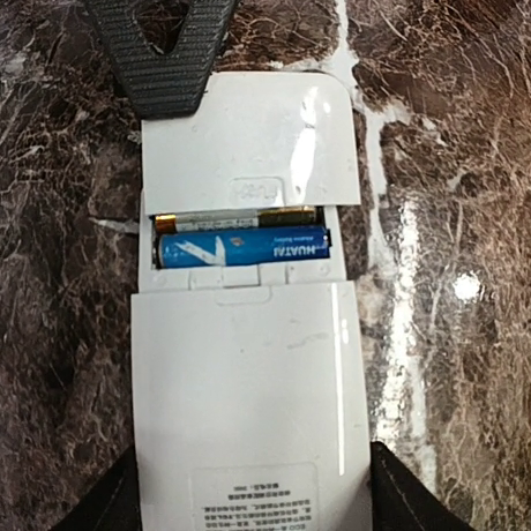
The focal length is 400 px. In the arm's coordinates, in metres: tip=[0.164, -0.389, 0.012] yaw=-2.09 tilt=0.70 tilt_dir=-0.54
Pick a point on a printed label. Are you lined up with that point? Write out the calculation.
Printed label: pixel (237, 499)
Going straight down, the gripper lands at: (258, 465)
Gap right in the picture ~ -0.006 m
Gap up in the picture ~ -0.004 m
Picture right, in the arm's axes = (cos(yaw), sin(yaw)) = (cos(-2.09), sin(-2.09)) = (-0.496, -0.868)
Picture up, in the arm's axes = (-sin(yaw), cos(yaw)) = (0.868, -0.496)
Move = gap right * picture right + gap up * picture up = -0.006 * (-0.496, -0.868) + (-0.004) * (0.868, -0.496) = (0.000, 0.007) m
Goal = tip + move = (0.164, -0.389) + (0.000, 0.007) = (0.164, -0.382) m
Length of the move = sqrt(0.000**2 + 0.007**2) = 0.007 m
Lined up (within 0.02 m)? 0.007 < 0.02, so yes
